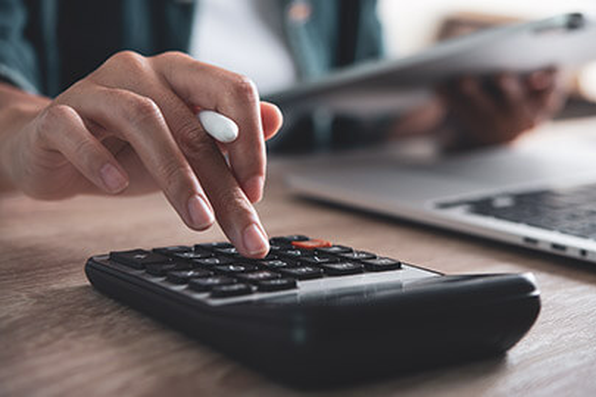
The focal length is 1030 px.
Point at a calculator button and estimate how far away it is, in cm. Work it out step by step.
Location: (137, 258)
Endpoints: (111, 258), (169, 259)
Size in the image = √((169 − 111)² + (259 − 258)²) = 58 px
Physical size ≈ 2.7 cm
Distance = focal length × physical size / size in the image = 1030 × 2.7 / 58 = 47.9 cm
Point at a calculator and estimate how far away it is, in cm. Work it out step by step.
Location: (320, 306)
Endpoints: (90, 280), (531, 324)
Size in the image = √((531 − 90)² + (324 − 280)²) = 443 px
Physical size ≈ 18.1 cm
Distance = focal length × physical size / size in the image = 1030 × 18.1 / 443 = 42.1 cm
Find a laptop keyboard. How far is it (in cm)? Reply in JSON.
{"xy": [587, 206], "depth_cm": 62.9}
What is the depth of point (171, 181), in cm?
50.4
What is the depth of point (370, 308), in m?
0.407
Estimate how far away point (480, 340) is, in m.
0.424
